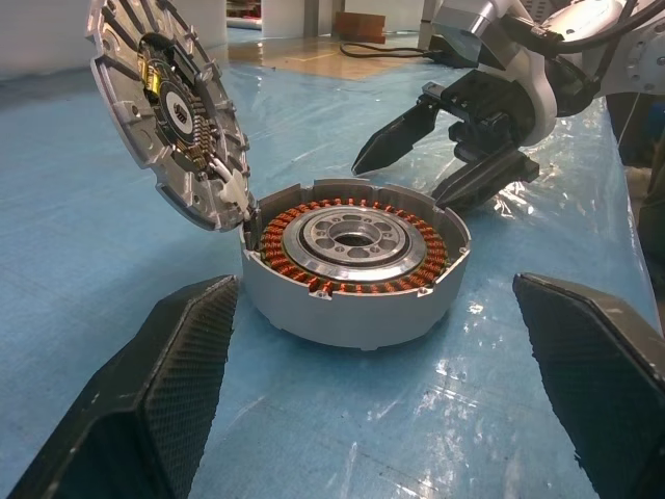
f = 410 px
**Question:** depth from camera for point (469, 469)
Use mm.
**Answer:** around 127 mm

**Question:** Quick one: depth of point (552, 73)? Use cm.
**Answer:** around 24.0 cm

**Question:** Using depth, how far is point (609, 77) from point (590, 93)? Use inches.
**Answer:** around 1.2 in

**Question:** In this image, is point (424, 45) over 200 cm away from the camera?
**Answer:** no

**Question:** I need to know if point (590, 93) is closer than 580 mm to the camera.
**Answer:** yes

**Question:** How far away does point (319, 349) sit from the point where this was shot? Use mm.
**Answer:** around 166 mm

